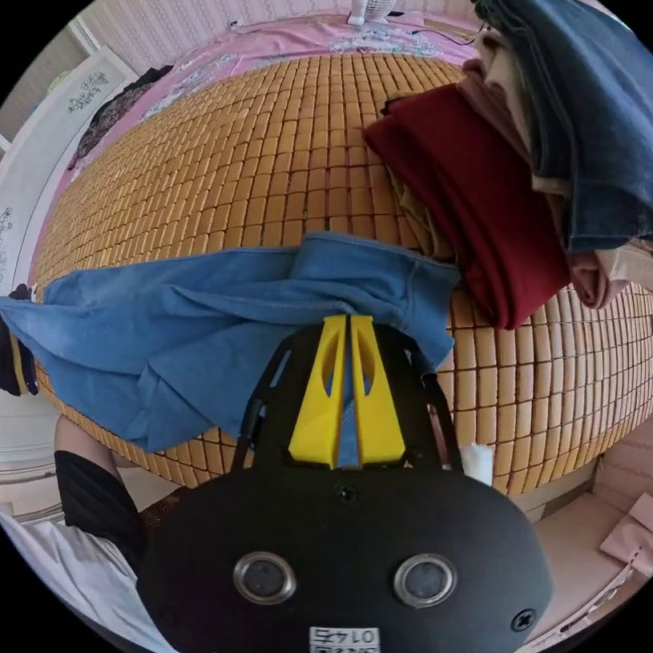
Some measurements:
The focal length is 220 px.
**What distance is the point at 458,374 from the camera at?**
The range from the camera to the point at 458,374 is 226 mm.

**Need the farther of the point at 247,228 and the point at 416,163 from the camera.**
Depth comparison of the point at 247,228 and the point at 416,163: the farther is the point at 247,228.

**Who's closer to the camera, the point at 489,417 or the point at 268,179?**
Checking the point at 489,417 against the point at 268,179, the one with less depth is the point at 489,417.

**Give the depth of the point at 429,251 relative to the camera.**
Looking through the camera, the point at 429,251 is about 235 mm away.

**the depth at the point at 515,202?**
The range from the camera to the point at 515,202 is 141 mm.

